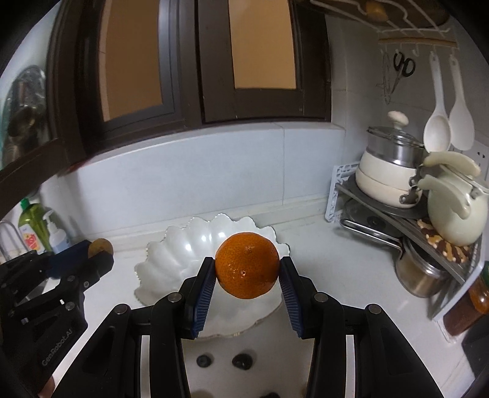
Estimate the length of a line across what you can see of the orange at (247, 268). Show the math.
Real size ≈ 4.3 cm
Endpoints: (247, 232), (247, 299)
Size in pixels = 299 - 232 = 67 px
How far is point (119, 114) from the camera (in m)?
0.393
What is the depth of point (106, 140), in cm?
40.8
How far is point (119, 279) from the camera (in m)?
0.346
